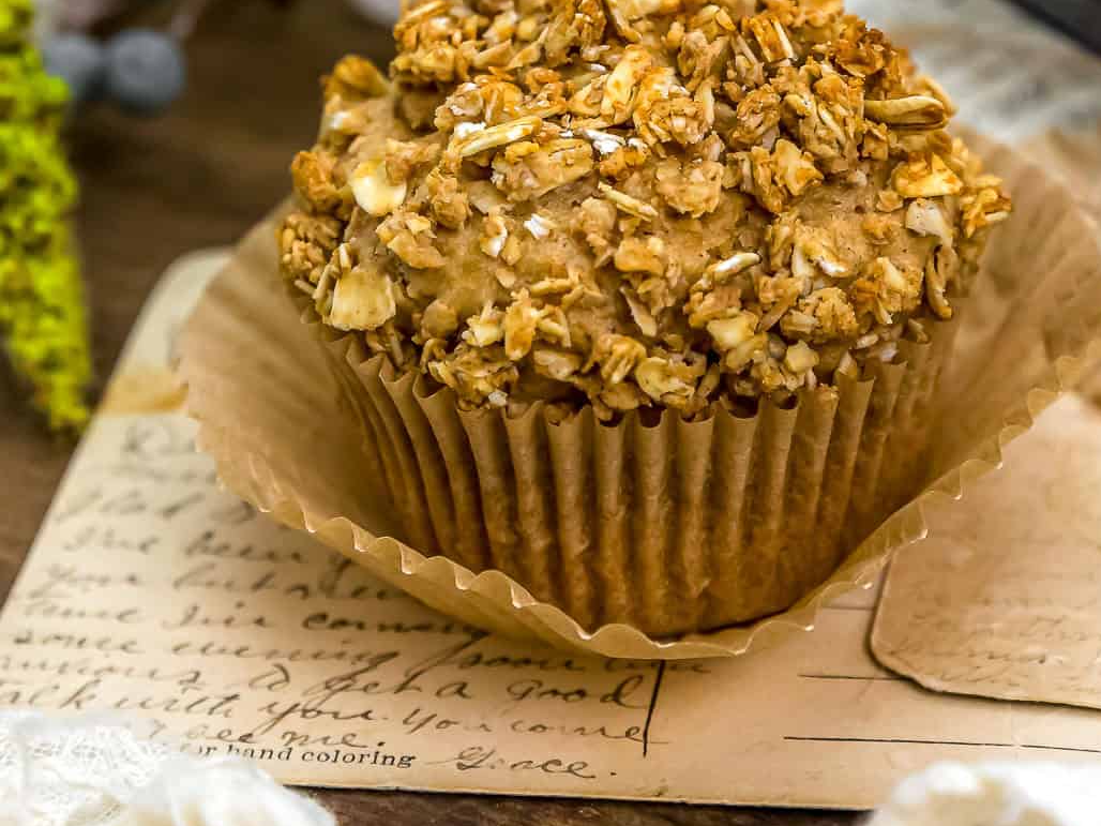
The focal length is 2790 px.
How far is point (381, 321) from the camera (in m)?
0.297
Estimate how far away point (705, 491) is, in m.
0.304
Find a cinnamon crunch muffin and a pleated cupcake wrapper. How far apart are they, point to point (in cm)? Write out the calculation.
Cinnamon crunch muffin: at (639, 274), depth ≈ 29.2 cm
Pleated cupcake wrapper: at (630, 470), depth ≈ 30.1 cm
Difference across the image ≈ 2.2 cm
Depth difference = 30.1 - 29.2 = 0.9 cm
Total distance = sqrt(difference across the image^2 + depth difference^2) = sqrt(2.2^2 + 0.9^2) = 2.4 cm
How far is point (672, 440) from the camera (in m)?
0.296
